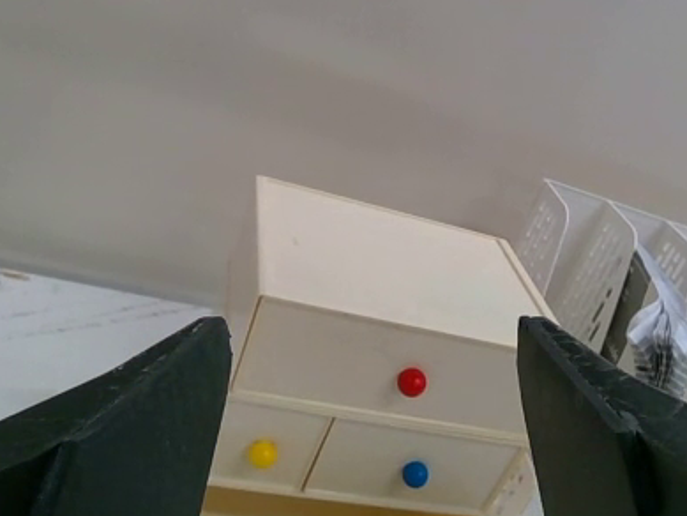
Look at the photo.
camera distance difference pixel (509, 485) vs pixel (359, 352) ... 85 mm.
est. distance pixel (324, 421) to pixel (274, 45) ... 391 mm.
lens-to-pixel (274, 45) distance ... 685 mm.
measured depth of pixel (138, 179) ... 740 mm.
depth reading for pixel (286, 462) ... 479 mm.
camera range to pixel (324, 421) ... 464 mm.
